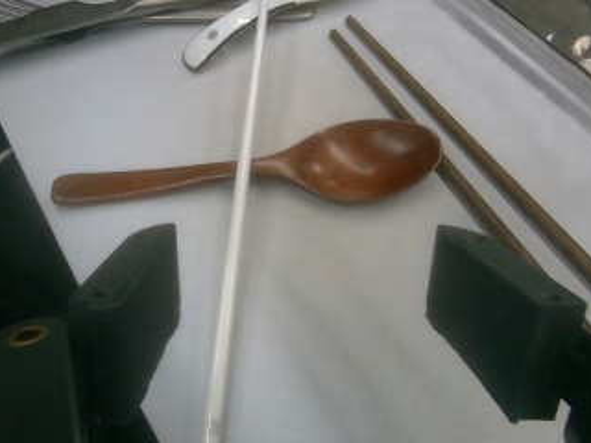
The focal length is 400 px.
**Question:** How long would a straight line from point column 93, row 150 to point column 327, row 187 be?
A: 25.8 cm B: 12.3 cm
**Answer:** B

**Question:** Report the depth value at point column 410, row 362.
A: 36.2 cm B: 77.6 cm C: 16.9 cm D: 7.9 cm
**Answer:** C

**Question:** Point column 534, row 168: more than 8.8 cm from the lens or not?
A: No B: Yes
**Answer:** B

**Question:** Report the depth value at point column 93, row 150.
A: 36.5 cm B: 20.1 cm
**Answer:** B

